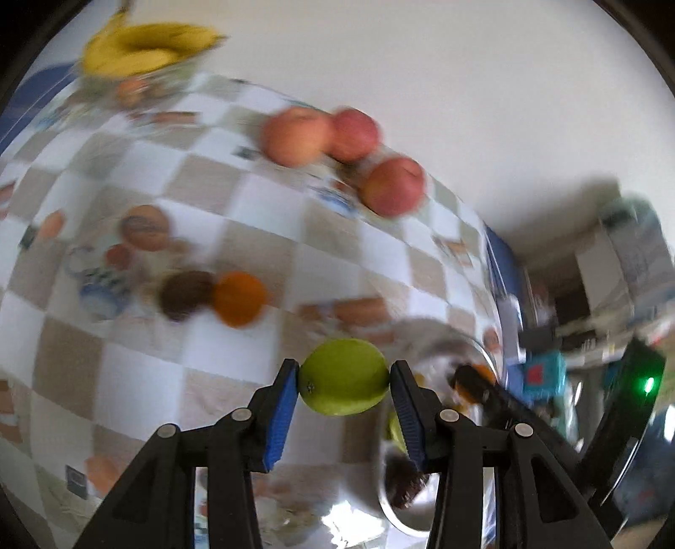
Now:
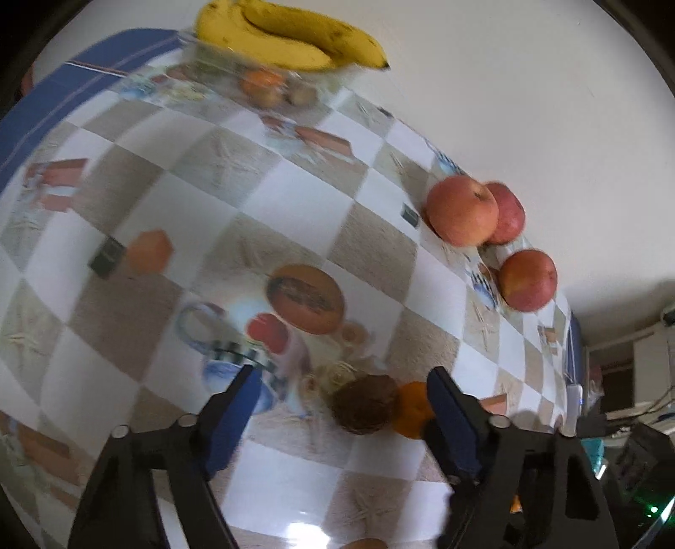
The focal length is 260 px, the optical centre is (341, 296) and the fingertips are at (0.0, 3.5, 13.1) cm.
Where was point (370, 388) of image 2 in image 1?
[179, 280]
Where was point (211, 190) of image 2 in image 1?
[89, 174]
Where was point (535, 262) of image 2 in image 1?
[392, 165]
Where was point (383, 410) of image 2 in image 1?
[189, 296]
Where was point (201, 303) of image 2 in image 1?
[79, 248]
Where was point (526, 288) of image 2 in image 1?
[387, 191]
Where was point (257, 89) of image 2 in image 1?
[124, 96]
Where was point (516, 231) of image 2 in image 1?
[369, 144]
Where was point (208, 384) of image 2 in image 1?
[83, 300]
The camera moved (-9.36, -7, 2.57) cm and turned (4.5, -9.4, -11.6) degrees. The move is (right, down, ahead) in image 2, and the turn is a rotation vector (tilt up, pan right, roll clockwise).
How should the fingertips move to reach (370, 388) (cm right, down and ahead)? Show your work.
Match in image 1: (179, 280)
Lens distortion: too large to triangulate
Depth ≈ 13.8 cm
Right of the camera ≈ 1.6 cm
Down from the camera ≈ 5.1 cm
Offset = (right, down, depth) - fingertips = (1.6, 5.1, 13.8) - (0.0, 3.5, 13.1) = (1.6, 1.6, 0.7) cm
Between the fingers? maybe
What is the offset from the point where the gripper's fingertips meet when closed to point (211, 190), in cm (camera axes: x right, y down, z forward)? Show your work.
Match in image 1: (89, 174)
Lens distortion: too large to triangulate
Depth ≈ 14.7 cm
Right of the camera ≈ -8.6 cm
Down from the camera ≈ -7.1 cm
Offset = (right, down, depth) - fingertips = (-8.6, -7.1, 14.7) - (0.0, 3.5, 13.1) = (-8.6, -10.6, 1.6) cm
Between the fingers? no
